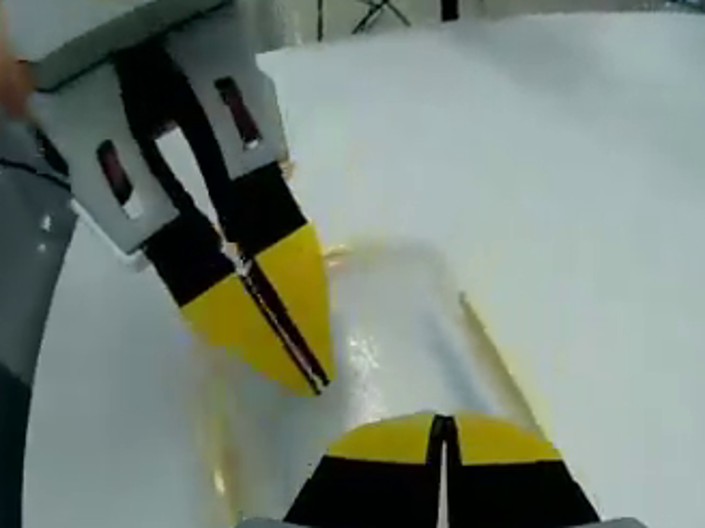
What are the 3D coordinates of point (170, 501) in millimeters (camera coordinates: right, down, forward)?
(-99, 125, 202)

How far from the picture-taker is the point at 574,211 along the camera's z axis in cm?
29.8

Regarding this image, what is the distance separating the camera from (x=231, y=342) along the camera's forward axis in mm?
135

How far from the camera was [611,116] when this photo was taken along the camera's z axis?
0.380 meters

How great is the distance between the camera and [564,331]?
236 millimetres

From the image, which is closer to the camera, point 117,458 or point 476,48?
point 117,458

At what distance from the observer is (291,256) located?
14.2 cm

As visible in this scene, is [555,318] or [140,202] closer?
[140,202]

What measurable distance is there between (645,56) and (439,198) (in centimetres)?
43.7

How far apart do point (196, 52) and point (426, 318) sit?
0.615 feet

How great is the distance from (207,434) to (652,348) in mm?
251

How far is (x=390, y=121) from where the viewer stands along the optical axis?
0.416 metres

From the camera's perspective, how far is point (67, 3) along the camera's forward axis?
0.085 metres

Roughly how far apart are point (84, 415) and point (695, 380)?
360 millimetres

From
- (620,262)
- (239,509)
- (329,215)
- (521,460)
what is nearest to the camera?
(521,460)

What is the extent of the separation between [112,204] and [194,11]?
6.6 centimetres

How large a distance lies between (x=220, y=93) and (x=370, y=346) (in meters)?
0.163

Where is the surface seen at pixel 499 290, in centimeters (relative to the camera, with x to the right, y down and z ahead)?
(8.8, 1.7, 26.4)

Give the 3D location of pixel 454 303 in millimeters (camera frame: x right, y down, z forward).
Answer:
(59, 24, 263)

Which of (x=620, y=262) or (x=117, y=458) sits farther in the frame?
(x=620, y=262)

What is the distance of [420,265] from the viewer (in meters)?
0.288

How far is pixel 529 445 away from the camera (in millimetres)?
92

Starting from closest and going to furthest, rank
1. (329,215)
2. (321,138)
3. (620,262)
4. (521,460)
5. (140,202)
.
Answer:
(521,460) → (140,202) → (620,262) → (329,215) → (321,138)
